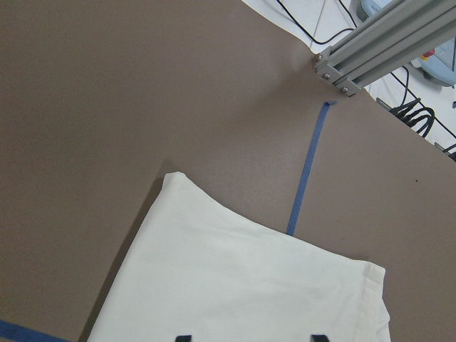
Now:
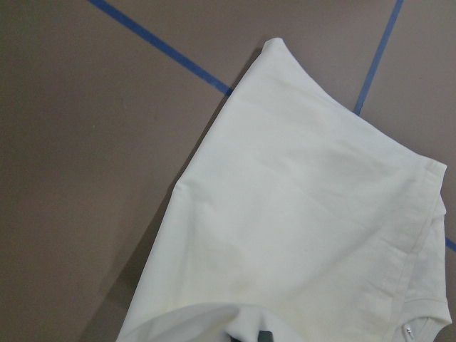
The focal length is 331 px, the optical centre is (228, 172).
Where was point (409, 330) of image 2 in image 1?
out of view
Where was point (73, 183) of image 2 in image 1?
out of view
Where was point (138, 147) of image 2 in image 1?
out of view
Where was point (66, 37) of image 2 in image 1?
out of view
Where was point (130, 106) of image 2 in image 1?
out of view
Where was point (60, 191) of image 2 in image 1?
out of view
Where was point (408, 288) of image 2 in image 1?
out of view
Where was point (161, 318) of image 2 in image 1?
out of view
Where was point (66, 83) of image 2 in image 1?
out of view
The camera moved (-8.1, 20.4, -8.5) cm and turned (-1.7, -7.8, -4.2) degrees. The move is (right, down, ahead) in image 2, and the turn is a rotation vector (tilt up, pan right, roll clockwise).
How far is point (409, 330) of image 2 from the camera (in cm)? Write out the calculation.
Match in image 1: out of view, so can't triangulate
Estimated depth ~ 37.8 cm
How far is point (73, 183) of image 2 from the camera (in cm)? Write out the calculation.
Match in image 1: out of view, so can't triangulate
Estimated depth ~ 28.5 cm
